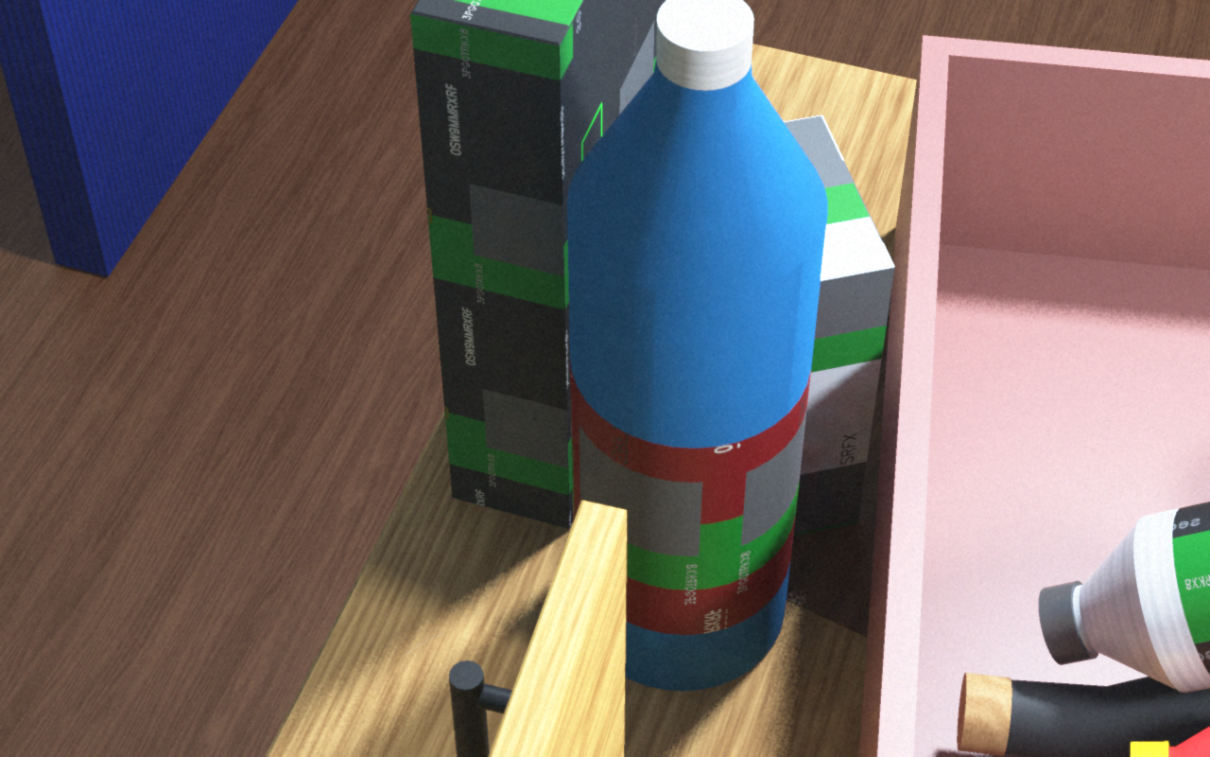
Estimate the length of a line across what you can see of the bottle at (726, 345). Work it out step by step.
Real size: about 8.5 cm
Opposite edges: (570, 345), (813, 345)
Size in the image = 813 - 570 = 243 px
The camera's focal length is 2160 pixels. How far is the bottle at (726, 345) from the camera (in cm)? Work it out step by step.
Distance from the camera = focal length * real size / size in the image = 2160 * 8.5 / 243 = 75.6 cm
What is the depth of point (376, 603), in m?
0.905
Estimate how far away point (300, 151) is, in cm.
215.1
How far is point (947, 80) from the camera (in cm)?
96.3
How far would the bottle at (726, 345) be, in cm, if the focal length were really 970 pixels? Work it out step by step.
Distance from the camera = focal length * real size / size in the image = 970 * 8.5 / 243 = 33.9 cm
